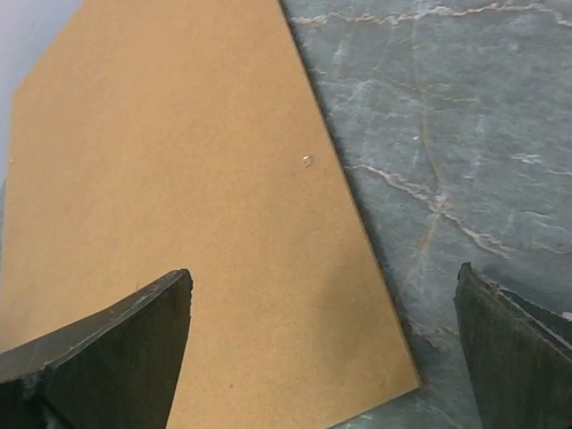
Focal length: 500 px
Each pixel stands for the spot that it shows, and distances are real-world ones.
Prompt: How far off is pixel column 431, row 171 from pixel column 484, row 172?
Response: about 1.9cm

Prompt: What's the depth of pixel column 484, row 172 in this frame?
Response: about 15.2cm

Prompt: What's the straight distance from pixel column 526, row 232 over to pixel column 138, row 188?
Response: about 21.7cm

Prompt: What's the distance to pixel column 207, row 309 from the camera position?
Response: about 22.0cm

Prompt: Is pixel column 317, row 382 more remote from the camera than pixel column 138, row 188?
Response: no

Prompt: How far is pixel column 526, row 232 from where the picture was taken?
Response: about 13.8cm

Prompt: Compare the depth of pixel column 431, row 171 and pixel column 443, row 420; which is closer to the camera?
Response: pixel column 443, row 420

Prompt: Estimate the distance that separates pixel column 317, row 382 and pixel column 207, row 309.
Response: about 6.9cm

